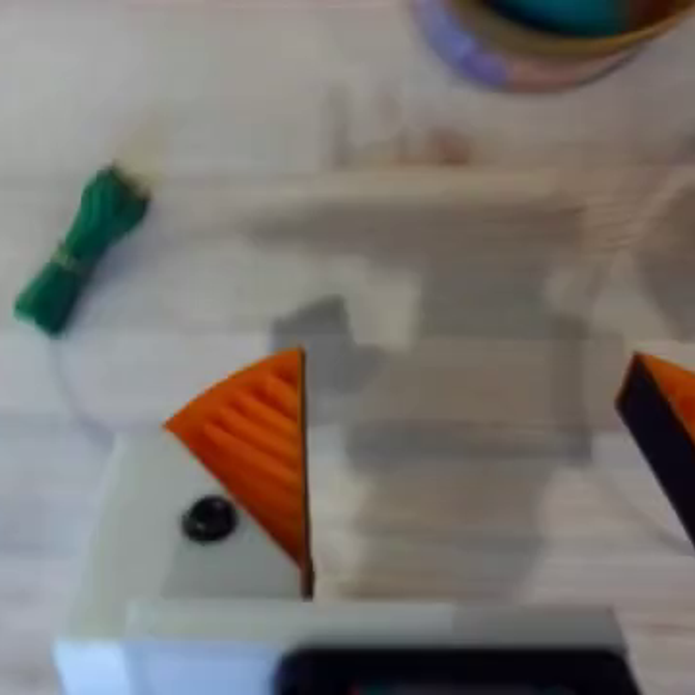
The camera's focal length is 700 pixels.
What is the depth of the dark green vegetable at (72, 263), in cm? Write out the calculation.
Real size ≈ 9.5 cm
Edge pixels: (33, 323), (131, 177)
Apparent size = √((131 - 33)² + (323 - 177)²) = 176 px
Distance = focal length · real size / apparent size = 700 · 9.5 / 176 = 37.8 cm
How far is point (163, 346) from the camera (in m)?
0.395
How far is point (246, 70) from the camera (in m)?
0.378
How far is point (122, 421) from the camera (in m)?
0.401
